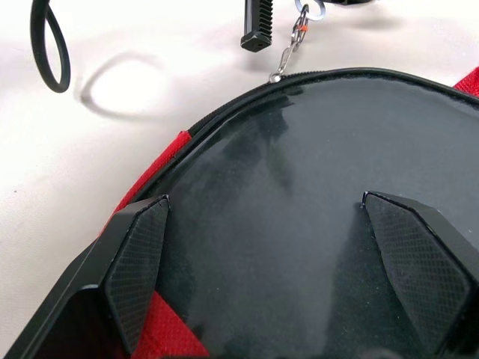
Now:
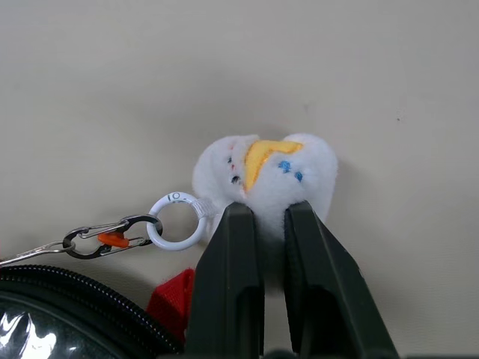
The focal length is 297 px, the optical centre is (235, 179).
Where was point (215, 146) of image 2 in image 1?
out of view
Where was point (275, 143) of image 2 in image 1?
out of view
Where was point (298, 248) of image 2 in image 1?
on the gripper
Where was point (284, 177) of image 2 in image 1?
out of view
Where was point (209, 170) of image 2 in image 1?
out of view
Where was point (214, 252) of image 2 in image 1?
on the gripper
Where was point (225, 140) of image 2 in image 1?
out of view
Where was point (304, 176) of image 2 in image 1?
out of view
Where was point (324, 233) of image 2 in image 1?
on the gripper
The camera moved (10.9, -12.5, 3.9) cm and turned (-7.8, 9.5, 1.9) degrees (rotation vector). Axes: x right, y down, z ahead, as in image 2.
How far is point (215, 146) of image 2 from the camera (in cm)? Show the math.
Same point in image 1: out of view, so can't triangulate
Depth by eye ≈ 10.4 cm
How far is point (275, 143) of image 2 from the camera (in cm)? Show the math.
Same point in image 1: out of view, so can't triangulate
Depth by eye ≈ 9.3 cm
